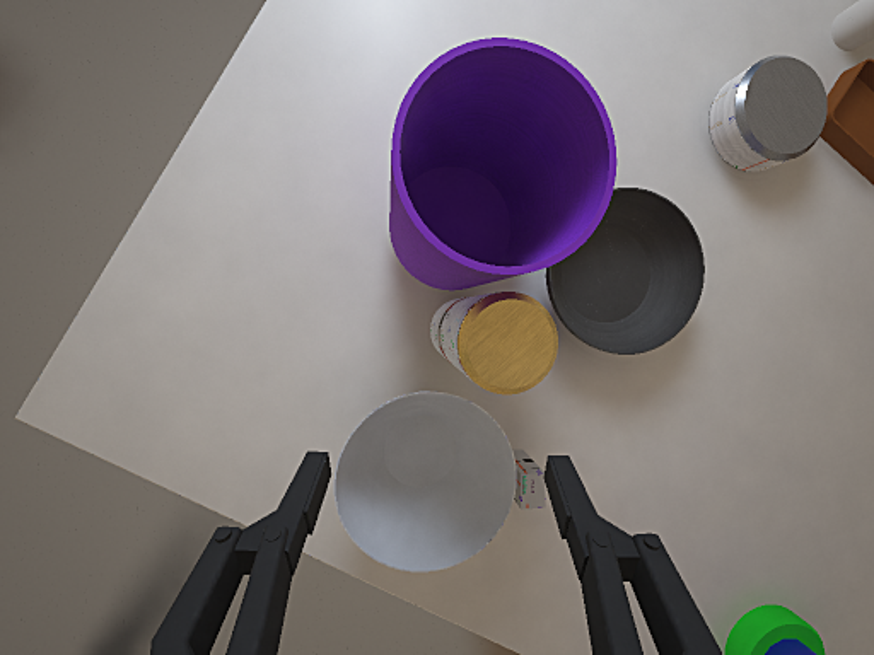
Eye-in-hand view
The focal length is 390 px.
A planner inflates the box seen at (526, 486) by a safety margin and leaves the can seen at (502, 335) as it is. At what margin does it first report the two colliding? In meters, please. roughly 0.083 m
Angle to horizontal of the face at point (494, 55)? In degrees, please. roughly 89°
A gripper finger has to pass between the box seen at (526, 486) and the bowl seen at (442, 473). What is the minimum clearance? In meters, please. roughly 0.011 m
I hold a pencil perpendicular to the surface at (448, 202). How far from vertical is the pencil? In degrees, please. roughly 0°
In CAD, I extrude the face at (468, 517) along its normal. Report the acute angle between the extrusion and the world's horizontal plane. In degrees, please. roughly 27°
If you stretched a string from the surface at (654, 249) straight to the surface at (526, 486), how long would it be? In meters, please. roughly 0.228 m
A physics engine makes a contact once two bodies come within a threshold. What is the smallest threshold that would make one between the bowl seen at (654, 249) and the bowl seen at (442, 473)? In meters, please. roughly 0.095 m
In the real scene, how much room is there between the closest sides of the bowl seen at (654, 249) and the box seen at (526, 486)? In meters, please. roughly 0.102 m
